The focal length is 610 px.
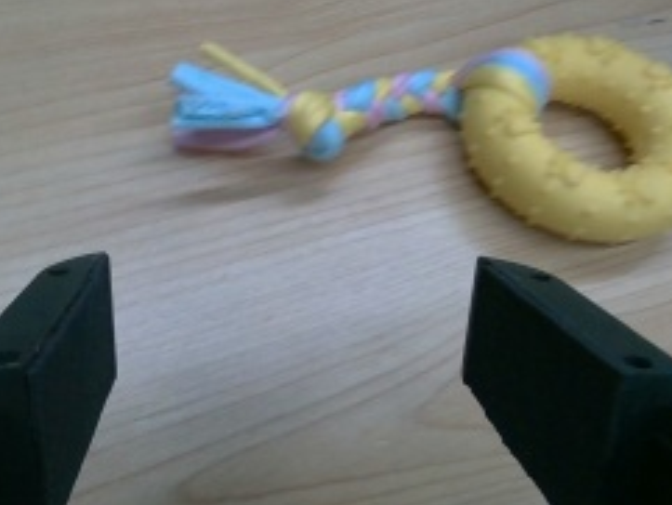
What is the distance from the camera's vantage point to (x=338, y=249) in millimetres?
172

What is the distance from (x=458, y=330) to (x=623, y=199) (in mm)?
55

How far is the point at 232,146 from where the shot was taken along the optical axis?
0.576ft

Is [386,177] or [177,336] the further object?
[386,177]

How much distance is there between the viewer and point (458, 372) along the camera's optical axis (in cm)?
15.9

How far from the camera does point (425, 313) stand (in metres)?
0.17

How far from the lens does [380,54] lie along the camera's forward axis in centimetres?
21.4

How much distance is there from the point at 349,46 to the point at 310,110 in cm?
6.1

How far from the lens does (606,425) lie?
75mm

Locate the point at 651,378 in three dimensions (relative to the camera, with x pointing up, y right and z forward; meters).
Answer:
(-0.014, 0.034, 0.073)

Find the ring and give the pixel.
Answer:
(511,157)

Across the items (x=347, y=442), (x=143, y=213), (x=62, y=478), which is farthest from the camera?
(x=143, y=213)

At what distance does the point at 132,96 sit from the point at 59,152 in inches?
1.21

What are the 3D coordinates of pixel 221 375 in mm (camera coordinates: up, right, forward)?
(-31, -29, 148)

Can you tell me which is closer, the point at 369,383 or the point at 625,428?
the point at 625,428

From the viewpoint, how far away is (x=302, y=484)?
0.453 ft

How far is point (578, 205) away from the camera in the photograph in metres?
0.17

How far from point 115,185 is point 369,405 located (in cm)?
9.4
